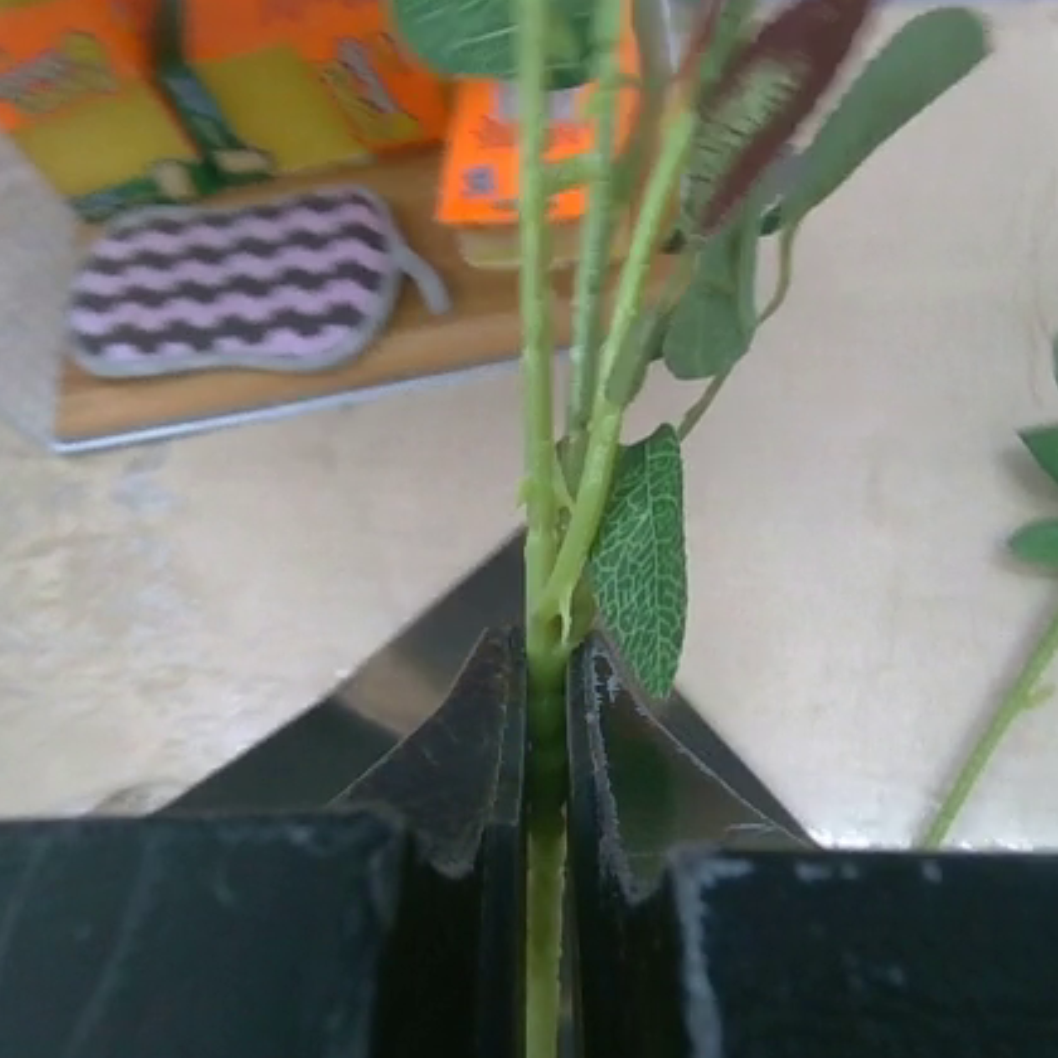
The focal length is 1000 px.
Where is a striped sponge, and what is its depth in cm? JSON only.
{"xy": [283, 283], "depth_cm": 42.0}
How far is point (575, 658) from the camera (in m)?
0.13
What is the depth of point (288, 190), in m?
0.46
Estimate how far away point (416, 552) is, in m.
0.40
